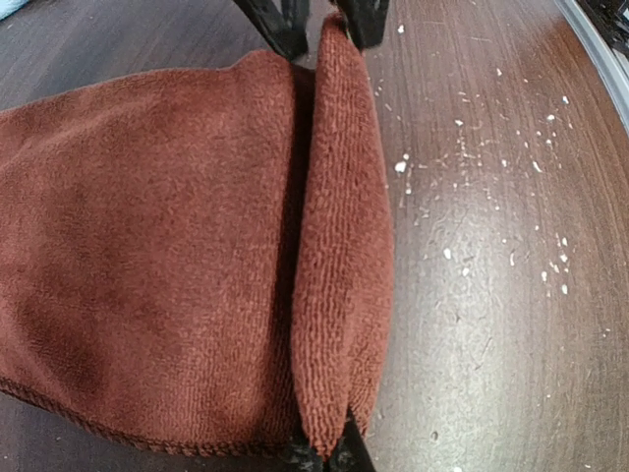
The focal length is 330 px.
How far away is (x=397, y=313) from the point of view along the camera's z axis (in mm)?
111

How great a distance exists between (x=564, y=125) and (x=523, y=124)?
3.7 centimetres

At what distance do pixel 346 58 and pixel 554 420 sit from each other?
0.530 ft

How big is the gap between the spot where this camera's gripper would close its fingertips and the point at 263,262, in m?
0.052

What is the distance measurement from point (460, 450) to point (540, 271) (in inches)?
3.14

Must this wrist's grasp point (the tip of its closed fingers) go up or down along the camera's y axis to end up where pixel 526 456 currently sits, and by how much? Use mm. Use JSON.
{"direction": "down", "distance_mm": 30}

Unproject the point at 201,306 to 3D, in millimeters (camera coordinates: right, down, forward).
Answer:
(-35, 17, 90)

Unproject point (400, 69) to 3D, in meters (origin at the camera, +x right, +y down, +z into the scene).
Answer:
(0.040, -0.092, 0.152)

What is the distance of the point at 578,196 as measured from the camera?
5.36 inches

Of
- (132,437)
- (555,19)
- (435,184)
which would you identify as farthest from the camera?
(555,19)

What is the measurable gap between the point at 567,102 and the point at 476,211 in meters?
0.129

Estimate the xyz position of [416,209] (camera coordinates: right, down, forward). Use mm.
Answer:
(36, -14, 125)

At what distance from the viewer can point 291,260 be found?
9.4 centimetres

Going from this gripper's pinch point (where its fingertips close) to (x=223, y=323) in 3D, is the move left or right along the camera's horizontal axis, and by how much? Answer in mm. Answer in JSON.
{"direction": "left", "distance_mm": 29}

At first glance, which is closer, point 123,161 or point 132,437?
point 132,437

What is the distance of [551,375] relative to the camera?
106 millimetres

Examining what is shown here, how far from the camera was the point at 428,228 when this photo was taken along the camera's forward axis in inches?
4.83

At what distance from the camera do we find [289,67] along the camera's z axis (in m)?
0.122

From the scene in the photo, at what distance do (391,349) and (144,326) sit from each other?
3.15 inches

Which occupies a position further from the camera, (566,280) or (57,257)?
(566,280)

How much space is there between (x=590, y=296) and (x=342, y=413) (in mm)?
128

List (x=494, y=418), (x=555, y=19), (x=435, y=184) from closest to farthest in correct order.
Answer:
(x=494, y=418) < (x=435, y=184) < (x=555, y=19)

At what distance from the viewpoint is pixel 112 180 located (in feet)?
0.346

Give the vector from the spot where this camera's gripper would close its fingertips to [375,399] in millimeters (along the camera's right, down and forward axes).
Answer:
(16, -2, 7)

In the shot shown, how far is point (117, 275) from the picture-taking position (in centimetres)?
9.5

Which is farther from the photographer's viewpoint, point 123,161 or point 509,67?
point 509,67

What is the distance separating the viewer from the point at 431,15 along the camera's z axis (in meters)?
0.176
